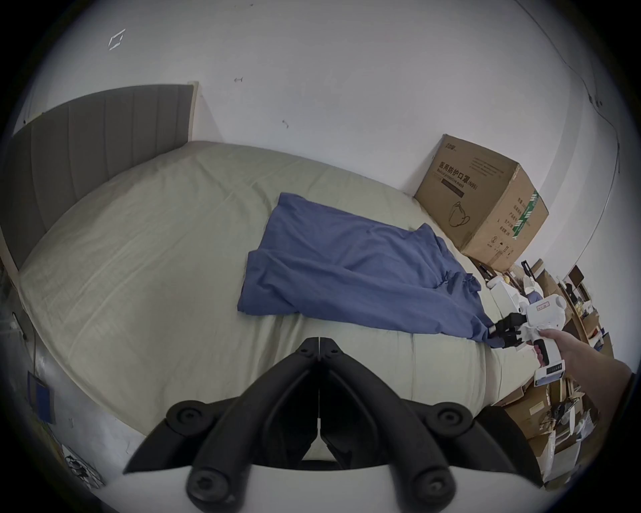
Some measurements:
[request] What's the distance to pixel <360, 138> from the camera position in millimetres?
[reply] That's 945 mm.
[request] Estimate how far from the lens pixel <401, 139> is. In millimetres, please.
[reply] Close to 929 mm.
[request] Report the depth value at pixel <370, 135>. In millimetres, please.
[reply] 930 mm.
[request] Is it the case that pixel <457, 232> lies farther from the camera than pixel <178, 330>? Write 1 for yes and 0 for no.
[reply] 1
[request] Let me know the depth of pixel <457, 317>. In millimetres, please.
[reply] Somewhere near 358 mm.
